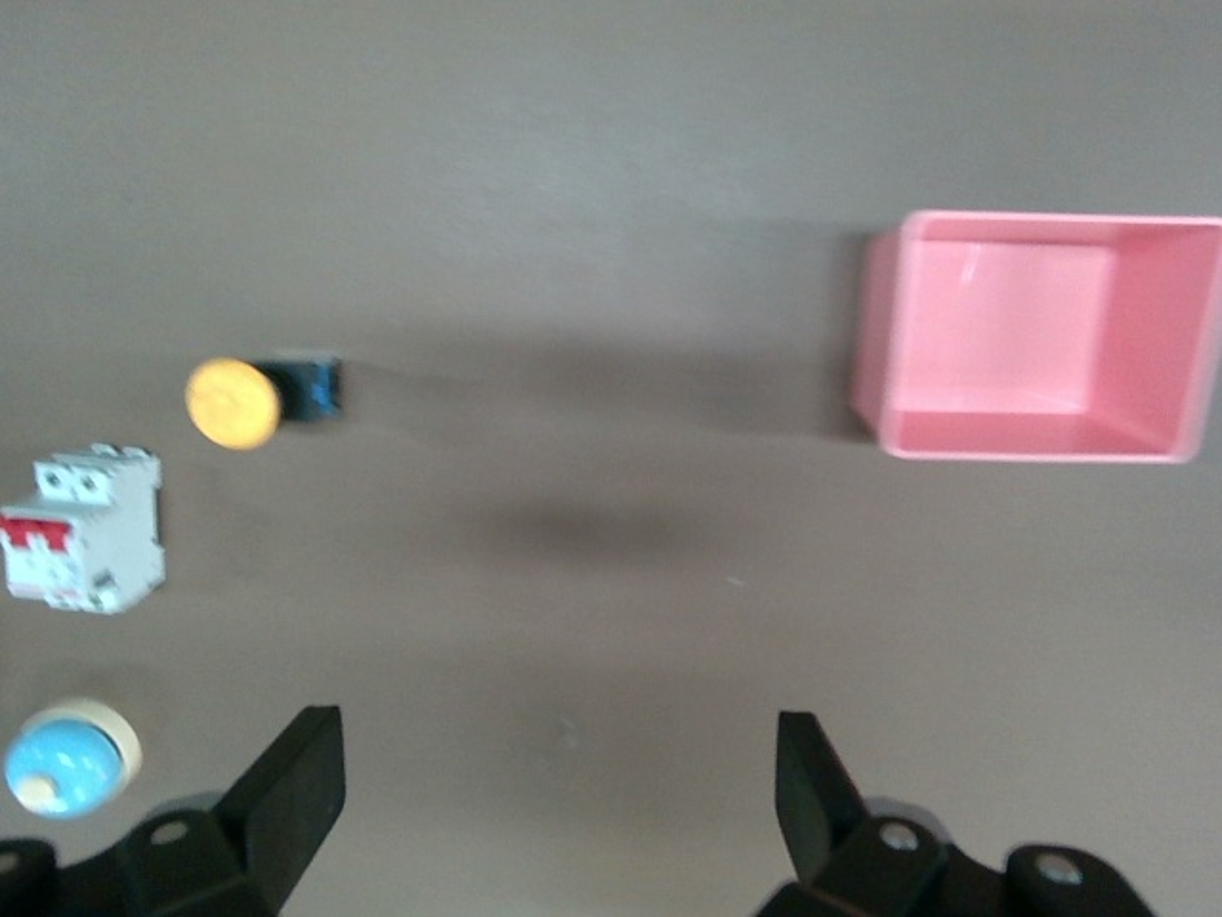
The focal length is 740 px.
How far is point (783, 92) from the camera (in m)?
0.365
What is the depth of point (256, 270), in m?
0.380
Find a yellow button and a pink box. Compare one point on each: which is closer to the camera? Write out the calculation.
Yellow button: pixel (231, 396), depth ≈ 31.7 cm
Pink box: pixel (1024, 335), depth ≈ 39.6 cm
Comparison: 31.7 < 39.6
Closer: yellow button
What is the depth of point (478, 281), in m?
0.384
